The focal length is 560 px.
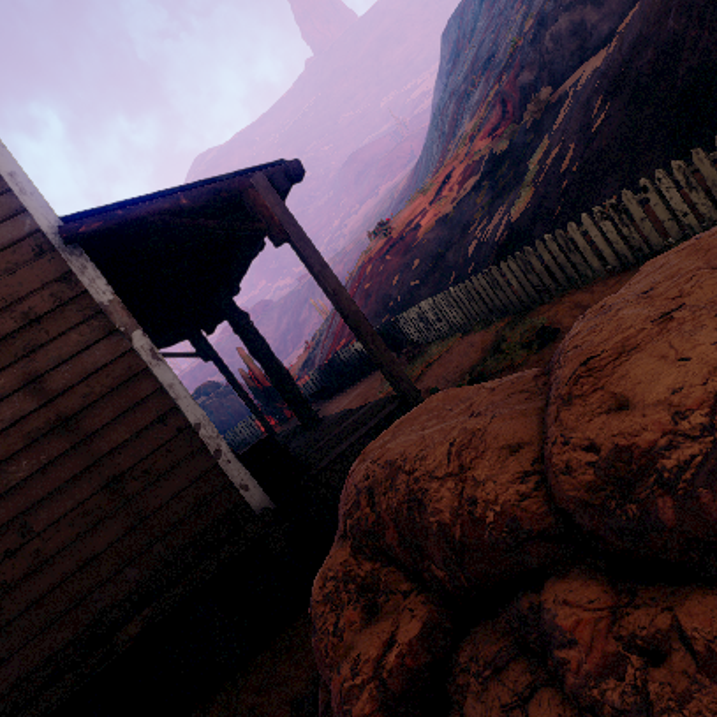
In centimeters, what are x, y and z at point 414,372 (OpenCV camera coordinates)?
(121, 32, 1236)

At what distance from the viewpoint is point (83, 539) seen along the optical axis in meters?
4.52

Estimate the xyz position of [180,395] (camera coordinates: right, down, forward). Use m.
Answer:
(-1.62, 0.34, 5.02)

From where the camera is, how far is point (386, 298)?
21.3 metres

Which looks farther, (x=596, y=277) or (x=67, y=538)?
(x=596, y=277)

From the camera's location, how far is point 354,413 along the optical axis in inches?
279

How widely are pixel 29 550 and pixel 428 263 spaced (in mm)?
17423

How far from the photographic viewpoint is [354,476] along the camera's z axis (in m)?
2.93

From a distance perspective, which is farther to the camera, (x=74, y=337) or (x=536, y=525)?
(x=74, y=337)

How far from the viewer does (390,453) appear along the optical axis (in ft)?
8.39

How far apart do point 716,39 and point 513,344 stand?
19.6ft

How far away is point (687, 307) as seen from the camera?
6.27ft

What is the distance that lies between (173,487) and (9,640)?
1.67 meters

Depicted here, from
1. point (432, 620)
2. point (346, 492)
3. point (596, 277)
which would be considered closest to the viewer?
point (432, 620)

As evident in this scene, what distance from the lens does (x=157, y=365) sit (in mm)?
4992

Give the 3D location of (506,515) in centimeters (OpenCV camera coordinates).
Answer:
(48, 52, 185)

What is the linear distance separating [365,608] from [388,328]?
14663mm

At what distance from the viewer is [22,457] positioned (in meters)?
4.48

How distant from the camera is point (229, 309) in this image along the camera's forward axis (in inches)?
328

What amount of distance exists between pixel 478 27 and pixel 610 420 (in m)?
59.6

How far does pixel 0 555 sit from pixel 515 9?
44531 mm

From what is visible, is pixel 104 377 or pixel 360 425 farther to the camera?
pixel 360 425

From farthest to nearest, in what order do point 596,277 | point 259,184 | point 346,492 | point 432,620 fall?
point 596,277, point 259,184, point 346,492, point 432,620
